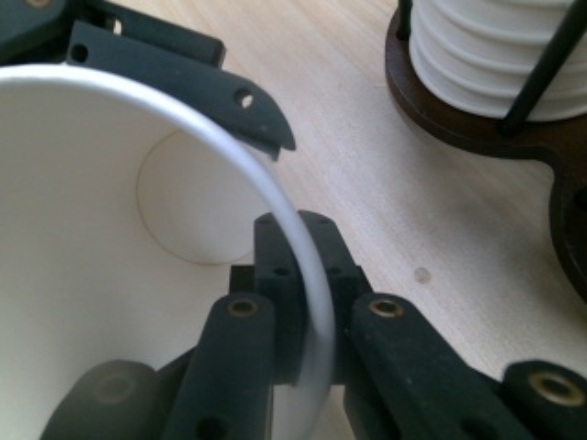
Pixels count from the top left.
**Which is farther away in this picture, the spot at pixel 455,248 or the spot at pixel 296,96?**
The spot at pixel 296,96

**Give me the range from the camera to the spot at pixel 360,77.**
7.9 inches

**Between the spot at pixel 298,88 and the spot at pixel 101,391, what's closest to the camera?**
The spot at pixel 101,391

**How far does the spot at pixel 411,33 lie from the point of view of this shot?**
7.0 inches

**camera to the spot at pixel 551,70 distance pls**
5.0 inches

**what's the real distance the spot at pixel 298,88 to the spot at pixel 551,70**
4.3 inches

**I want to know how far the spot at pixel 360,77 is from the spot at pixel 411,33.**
1.2 inches

